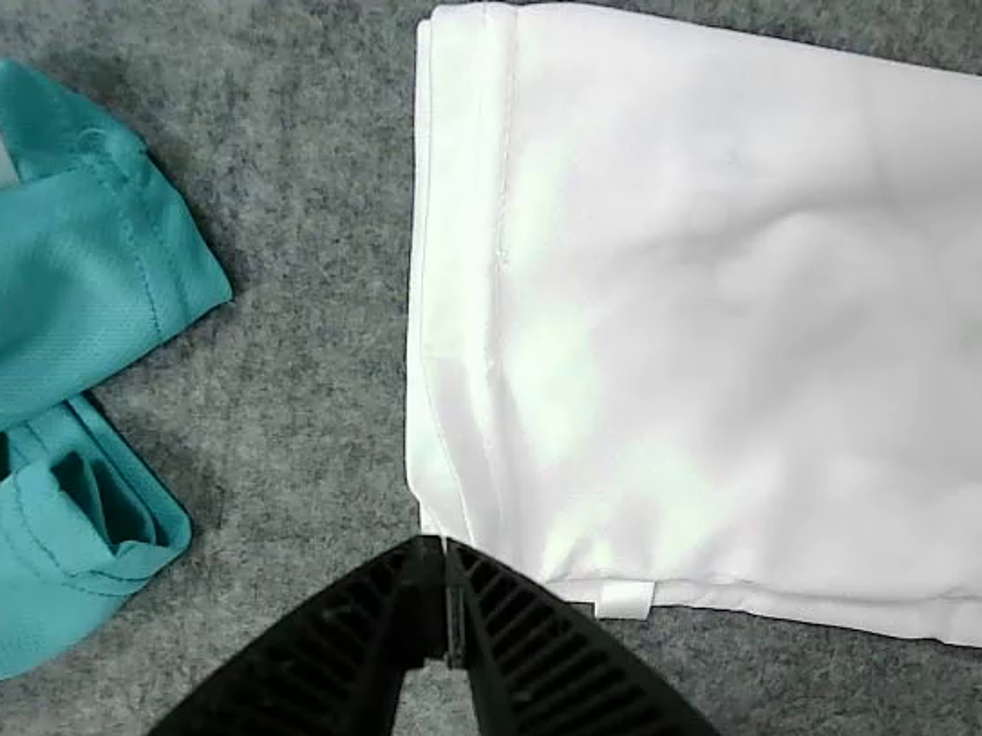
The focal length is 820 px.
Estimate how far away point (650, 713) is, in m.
0.09
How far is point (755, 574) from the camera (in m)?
0.21
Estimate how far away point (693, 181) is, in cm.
19.8
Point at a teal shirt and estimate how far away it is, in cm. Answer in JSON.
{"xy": [44, 272], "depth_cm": 17.8}
